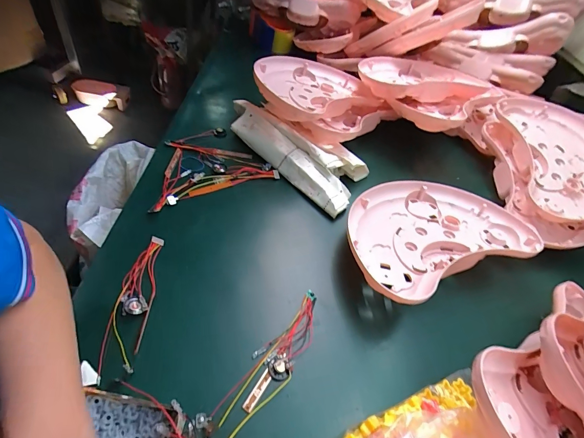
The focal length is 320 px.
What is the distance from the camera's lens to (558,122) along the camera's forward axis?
0.765 m

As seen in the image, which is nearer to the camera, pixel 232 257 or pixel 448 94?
pixel 232 257

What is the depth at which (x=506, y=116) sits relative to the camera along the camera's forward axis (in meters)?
0.786

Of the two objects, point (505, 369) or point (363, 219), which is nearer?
point (505, 369)

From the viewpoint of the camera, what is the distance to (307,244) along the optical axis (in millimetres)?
557

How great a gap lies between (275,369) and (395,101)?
585 millimetres

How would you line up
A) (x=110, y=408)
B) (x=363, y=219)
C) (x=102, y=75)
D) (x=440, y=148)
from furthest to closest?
(x=102, y=75) > (x=440, y=148) > (x=363, y=219) > (x=110, y=408)

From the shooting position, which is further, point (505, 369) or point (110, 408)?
point (505, 369)

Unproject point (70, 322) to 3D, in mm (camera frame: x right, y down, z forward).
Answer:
(-215, 100, 313)

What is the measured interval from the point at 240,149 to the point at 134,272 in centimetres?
33.3

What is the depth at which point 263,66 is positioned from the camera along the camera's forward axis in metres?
0.686

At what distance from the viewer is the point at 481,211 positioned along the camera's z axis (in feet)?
2.013

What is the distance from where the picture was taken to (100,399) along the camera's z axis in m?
0.320

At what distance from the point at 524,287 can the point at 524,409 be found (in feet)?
1.077

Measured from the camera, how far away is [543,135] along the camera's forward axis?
2.478 feet

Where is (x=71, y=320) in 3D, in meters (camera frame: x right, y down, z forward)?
(-0.215, 0.099, 0.315)

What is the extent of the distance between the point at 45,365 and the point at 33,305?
0.183 feet

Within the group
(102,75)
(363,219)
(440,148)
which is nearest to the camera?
(363,219)

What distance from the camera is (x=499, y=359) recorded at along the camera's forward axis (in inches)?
14.47

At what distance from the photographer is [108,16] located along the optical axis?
1.743 m

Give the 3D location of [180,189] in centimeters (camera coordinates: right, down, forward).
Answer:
(-19.5, -5.2, 56.7)

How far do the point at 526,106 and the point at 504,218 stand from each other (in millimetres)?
369

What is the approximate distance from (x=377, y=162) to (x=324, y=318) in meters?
0.529
